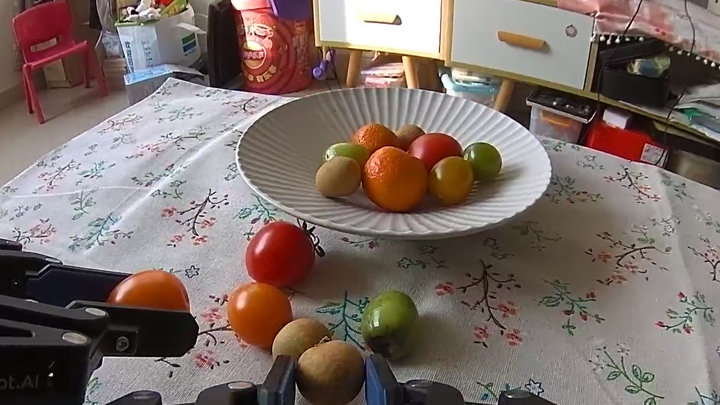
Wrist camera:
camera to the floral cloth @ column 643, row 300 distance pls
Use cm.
20.8 cm

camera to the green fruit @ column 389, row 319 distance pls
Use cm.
18.8 cm

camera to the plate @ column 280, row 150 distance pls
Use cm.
29.9 cm

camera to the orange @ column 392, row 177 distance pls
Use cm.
25.3 cm

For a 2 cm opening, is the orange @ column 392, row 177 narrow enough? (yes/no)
no

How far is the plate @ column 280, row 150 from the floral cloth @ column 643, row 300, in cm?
25.5 cm

